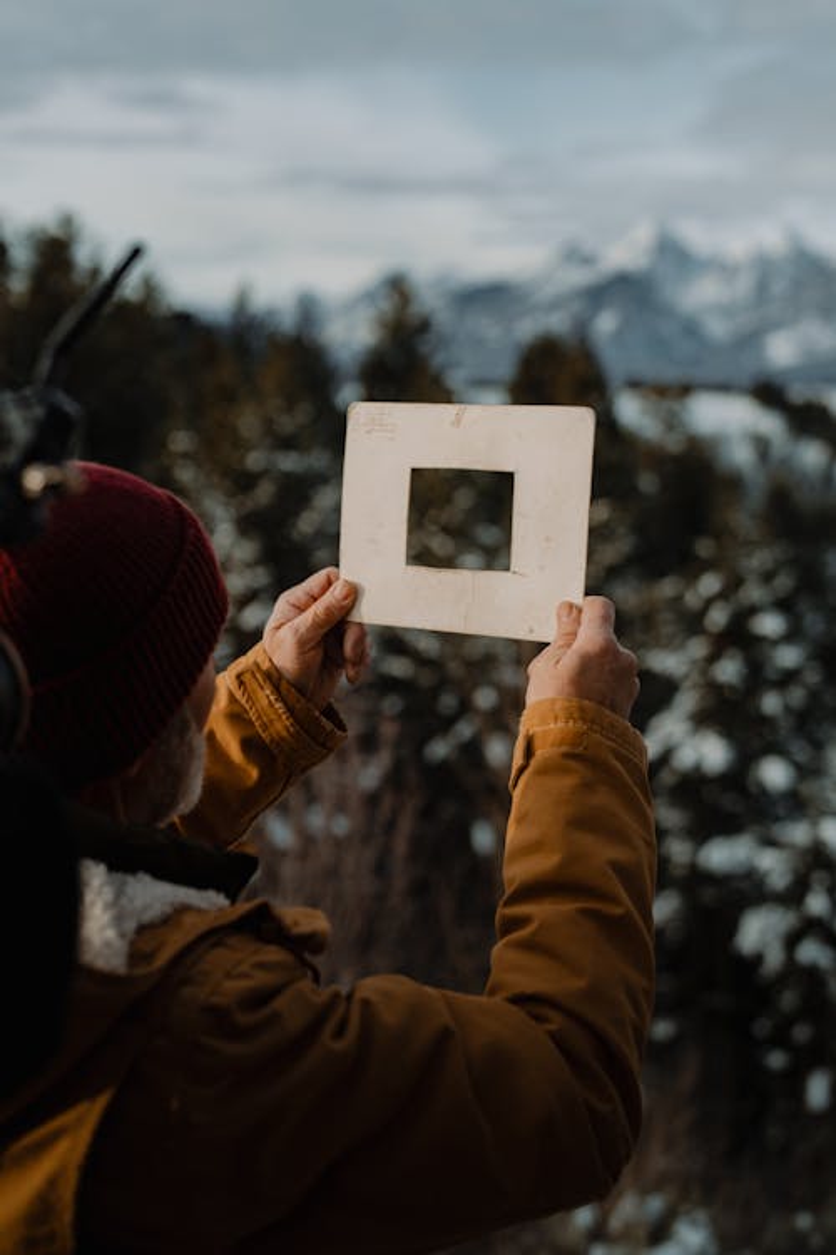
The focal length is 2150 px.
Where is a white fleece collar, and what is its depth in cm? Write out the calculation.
Position in the image: (127, 911)
Opposite edges: (79, 929), (213, 889)
Size in the image = √((213 − 79)² + (929 − 889)²) = 140 px
Actual size ≈ 10.5 cm
Distance from the camera = focal length × actual size ÷ size in the image = 2150 × 10.5 ÷ 140 = 161.2 cm
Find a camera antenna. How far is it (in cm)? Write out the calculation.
Position in the image: (79, 322)
Opposite edges: (32, 382), (139, 245)
Size in the image = √((139 − 32)² + (382 − 245)²) = 174 px
Actual size ≈ 12.7 cm
Distance from the camera = focal length × actual size ÷ size in the image = 2150 × 12.7 ÷ 174 = 156.9 cm
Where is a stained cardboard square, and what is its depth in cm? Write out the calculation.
Position in the image: (534, 512)
Opposite edges: (343, 519), (587, 509)
Size in the image = √((587 − 343)² + (519 − 509)²) = 244 px
Actual size ≈ 23.0 cm
Distance from the camera = focal length × actual size ÷ size in the image = 2150 × 23.0 ÷ 244 = 202.7 cm
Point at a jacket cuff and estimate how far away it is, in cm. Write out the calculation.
Position in the image: (570, 730)
Opposite edges: (519, 733), (634, 728)
Size in the image = √((634 − 519)² + (733 − 728)²) = 115 px
Actual size ≈ 9.8 cm
Distance from the camera = focal length × actual size ÷ size in the image = 2150 × 9.8 ÷ 115 = 183.2 cm
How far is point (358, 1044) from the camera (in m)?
1.611
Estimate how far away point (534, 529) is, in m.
1.987
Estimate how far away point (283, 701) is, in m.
2.056
